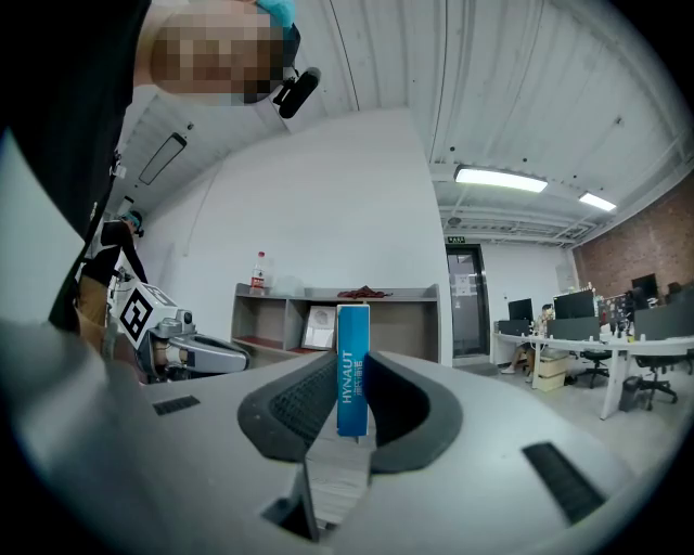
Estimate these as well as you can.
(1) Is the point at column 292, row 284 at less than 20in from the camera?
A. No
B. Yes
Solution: A.
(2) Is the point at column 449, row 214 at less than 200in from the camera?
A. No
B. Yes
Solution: B.
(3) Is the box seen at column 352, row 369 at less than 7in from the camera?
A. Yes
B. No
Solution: A.
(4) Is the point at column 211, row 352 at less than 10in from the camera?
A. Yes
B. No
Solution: A.
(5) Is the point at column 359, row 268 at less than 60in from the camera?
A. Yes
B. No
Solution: A.
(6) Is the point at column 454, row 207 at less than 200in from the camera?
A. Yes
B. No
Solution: A.
